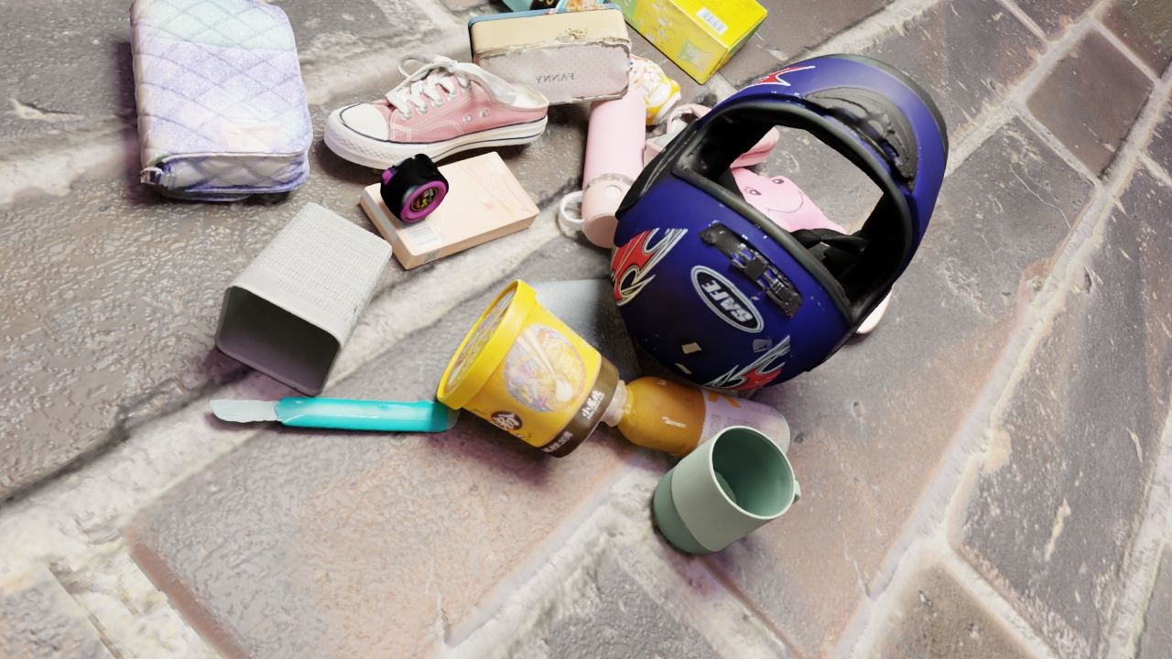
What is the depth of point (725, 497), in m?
0.684
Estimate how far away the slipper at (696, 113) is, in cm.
97.8
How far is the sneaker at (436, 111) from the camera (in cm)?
81.8
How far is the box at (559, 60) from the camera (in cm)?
90.5
